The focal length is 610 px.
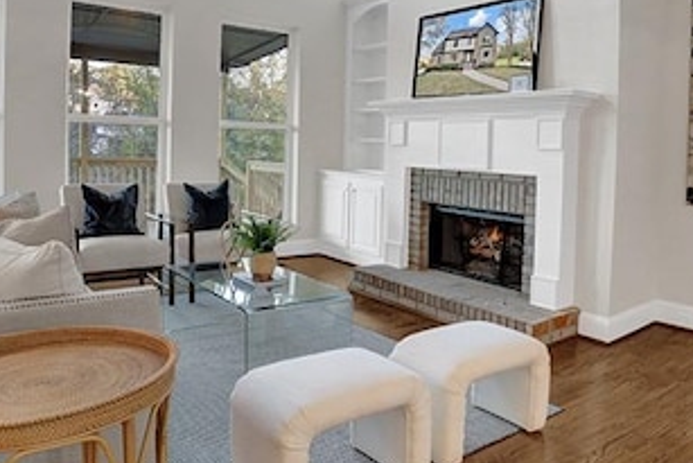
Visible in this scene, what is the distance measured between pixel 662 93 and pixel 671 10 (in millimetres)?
576

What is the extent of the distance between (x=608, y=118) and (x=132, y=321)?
3051 mm

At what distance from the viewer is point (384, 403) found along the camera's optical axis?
86.3 inches

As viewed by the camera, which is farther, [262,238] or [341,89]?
[341,89]

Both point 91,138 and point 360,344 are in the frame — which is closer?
point 360,344

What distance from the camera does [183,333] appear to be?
4.04 m

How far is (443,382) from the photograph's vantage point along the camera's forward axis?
7.81 ft

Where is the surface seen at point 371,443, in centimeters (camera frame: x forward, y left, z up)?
(249, -11, -81)

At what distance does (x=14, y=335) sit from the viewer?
1.86m

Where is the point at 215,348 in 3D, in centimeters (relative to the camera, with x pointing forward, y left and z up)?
(376, 74, -66)

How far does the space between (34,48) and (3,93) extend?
43 cm

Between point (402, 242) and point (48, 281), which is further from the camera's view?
point (402, 242)

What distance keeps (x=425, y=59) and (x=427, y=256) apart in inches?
64.5

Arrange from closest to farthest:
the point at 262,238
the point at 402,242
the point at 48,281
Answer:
the point at 48,281, the point at 262,238, the point at 402,242

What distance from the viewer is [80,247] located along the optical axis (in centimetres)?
441

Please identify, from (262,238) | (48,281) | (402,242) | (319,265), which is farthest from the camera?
(319,265)

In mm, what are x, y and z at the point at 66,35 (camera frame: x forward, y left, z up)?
(5149, 2307, 1662)

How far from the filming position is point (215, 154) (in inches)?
236

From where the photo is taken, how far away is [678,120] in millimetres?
3946

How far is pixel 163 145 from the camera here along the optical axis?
5781 millimetres

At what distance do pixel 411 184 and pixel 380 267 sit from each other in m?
0.74

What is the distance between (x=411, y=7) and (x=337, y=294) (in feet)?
9.43

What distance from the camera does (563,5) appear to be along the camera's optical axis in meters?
3.92
